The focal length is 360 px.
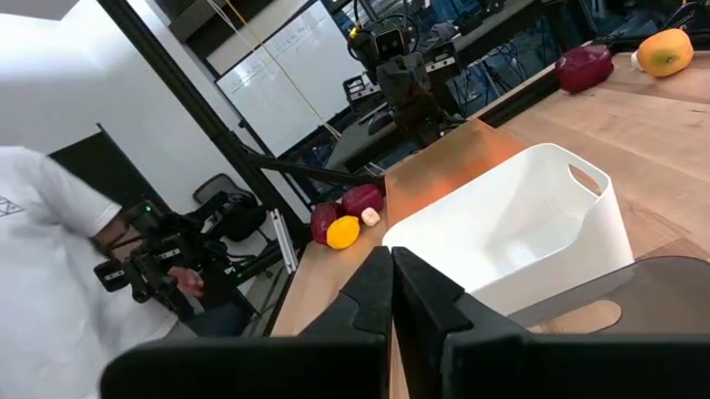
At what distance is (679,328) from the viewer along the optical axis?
0.738 feet

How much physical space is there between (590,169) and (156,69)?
0.759 meters

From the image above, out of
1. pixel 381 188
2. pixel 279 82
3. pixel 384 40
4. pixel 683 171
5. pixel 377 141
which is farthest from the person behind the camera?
pixel 279 82

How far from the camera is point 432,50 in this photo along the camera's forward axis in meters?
0.567

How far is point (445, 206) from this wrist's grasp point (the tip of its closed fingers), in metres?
0.291

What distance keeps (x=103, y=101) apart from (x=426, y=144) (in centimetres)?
313.4

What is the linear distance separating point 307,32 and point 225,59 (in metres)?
0.861

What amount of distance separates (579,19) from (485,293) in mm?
3703

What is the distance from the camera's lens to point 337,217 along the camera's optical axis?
2.344 ft

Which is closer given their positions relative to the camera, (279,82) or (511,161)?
(511,161)

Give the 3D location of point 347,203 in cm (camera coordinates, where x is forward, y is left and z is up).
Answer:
(71.6, 3.2, -0.5)

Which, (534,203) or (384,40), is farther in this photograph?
(384,40)

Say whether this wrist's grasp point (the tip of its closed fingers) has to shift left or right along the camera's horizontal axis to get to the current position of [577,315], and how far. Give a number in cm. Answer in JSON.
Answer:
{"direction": "right", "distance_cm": 15.3}

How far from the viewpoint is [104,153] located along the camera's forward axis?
6.603 feet

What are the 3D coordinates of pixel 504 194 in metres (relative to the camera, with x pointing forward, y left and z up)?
(0.379, -0.147, 0.007)

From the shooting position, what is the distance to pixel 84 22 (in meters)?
2.929

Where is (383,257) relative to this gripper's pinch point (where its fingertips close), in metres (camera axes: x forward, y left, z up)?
(-0.014, 0.005, 0.004)

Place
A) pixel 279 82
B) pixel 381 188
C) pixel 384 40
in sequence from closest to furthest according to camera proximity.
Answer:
pixel 384 40, pixel 381 188, pixel 279 82

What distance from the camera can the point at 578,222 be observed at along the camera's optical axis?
13.94 inches

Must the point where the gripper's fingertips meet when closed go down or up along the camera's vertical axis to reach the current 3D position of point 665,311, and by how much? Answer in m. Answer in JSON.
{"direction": "down", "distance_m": 0.056}

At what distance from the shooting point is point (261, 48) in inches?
134.12

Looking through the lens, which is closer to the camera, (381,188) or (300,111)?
(381,188)

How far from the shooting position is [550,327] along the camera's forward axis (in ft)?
0.916

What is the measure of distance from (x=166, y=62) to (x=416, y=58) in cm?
50.0

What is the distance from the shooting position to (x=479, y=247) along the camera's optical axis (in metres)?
0.404

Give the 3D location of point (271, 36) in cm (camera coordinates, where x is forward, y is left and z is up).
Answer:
(341.9, 88.3, 156.9)

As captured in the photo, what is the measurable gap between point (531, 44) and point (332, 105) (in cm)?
185.7
